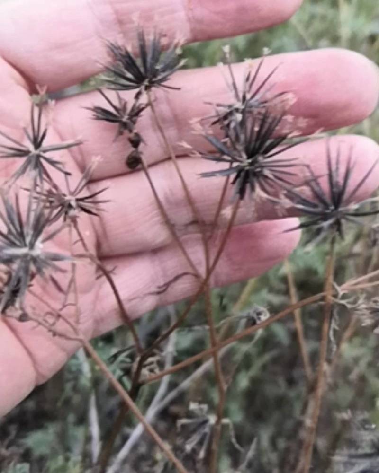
- How far apart are the brown plant stem at x=236, y=337 and the black barbed seed at x=254, y=153 in real space, point to point? Report lengths in mm.
- Roughly 53 mm in a straight line.
- I'd like the distance from the camera to the brown plant stem at x=236, y=337. Report lengths in mm.
- That's 314 mm.
- 50 mm wide hole, the black barbed seed at x=254, y=153 pass or not
- yes
